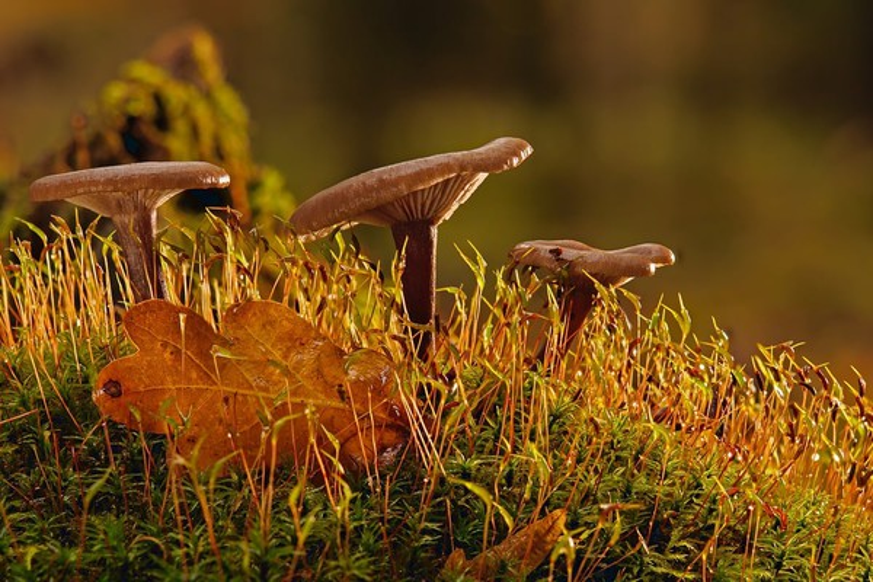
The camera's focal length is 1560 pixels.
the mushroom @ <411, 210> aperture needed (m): 0.049
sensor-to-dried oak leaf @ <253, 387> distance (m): 0.306
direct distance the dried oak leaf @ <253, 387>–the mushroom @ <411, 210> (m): 0.054
